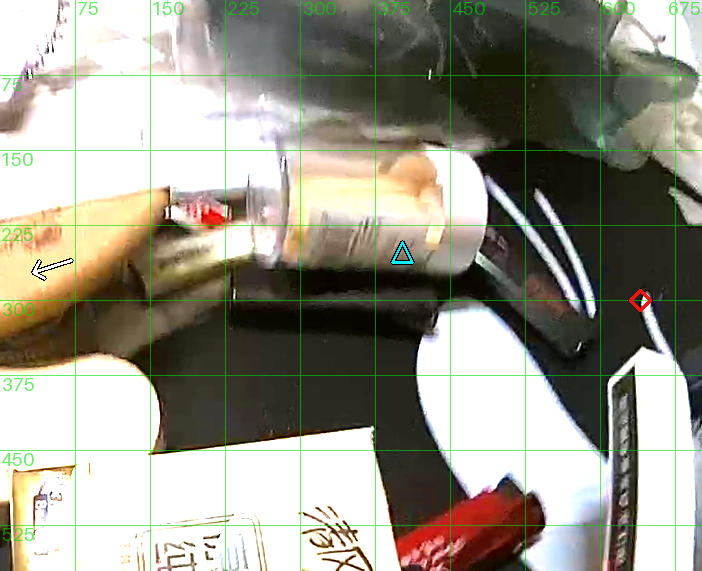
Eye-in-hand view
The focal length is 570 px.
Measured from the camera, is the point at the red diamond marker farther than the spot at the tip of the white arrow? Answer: yes
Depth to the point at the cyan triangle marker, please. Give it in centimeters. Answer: 20.4
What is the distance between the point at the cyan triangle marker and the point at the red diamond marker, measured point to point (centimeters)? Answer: 14.4
